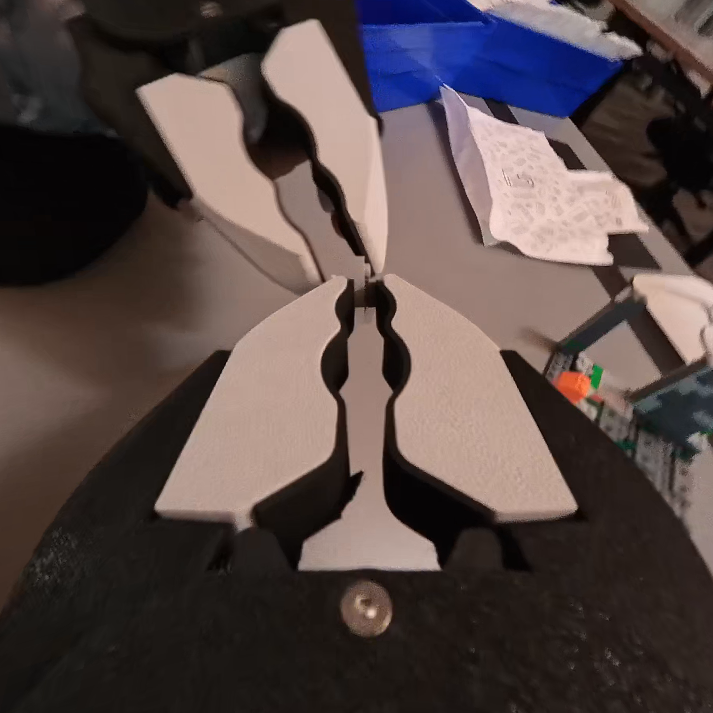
Query: Please tell me the depth of point x=214, y=60 as seen from the camera.
Result: 147 mm
Query: what depth is point x=465, y=165 at
Result: 429 mm
Query: For point x=590, y=109 and point x=68, y=431, whose distance to the camera is larger?
Result: point x=590, y=109
